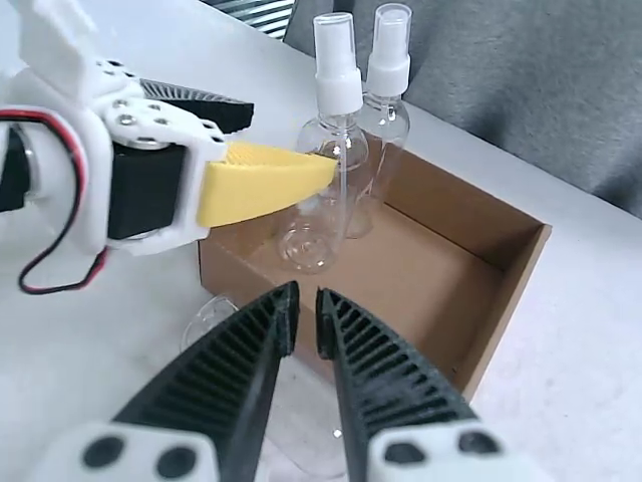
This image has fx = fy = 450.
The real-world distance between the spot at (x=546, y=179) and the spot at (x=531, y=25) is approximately 6 inches.
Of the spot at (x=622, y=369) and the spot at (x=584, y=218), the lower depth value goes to the spot at (x=622, y=369).
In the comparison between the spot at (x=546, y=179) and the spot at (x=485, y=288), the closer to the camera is the spot at (x=485, y=288).
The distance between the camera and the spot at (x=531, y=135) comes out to 17 inches.
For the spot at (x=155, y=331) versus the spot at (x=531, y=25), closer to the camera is the spot at (x=155, y=331).
